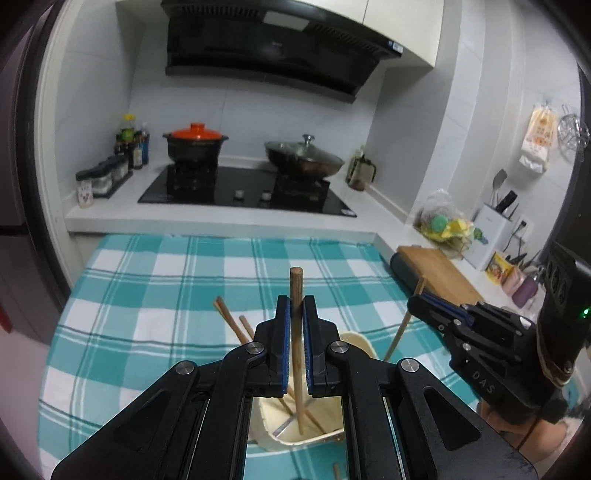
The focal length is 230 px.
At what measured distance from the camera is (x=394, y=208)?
940 mm

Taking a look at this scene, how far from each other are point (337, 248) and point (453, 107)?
2.471ft

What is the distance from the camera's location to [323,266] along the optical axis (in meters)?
0.609

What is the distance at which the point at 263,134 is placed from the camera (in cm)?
100.8

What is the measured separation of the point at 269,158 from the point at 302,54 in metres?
0.476

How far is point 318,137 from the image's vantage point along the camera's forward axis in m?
1.078

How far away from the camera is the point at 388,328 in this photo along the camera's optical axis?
1.516ft

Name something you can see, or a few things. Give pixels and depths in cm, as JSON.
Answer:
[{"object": "pot lid", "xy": [196, 131], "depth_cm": 66.9}, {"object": "checked worktop", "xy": [148, 295], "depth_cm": 39.0}, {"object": "teal-and-white checked tablecloth", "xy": [148, 318], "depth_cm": 34.9}]

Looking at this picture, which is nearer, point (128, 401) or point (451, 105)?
point (128, 401)

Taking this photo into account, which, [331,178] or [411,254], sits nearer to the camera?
[411,254]

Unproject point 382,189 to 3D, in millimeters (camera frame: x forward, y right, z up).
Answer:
(1033, 432, 270)

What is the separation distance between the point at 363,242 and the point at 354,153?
65.5cm

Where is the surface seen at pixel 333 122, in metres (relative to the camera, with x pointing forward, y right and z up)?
(1.043, 0.206, 0.631)

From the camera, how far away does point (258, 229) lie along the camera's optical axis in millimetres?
627

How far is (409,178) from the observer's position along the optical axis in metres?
0.862

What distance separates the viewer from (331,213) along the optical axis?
2.569ft

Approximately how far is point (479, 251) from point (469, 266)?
7.7cm
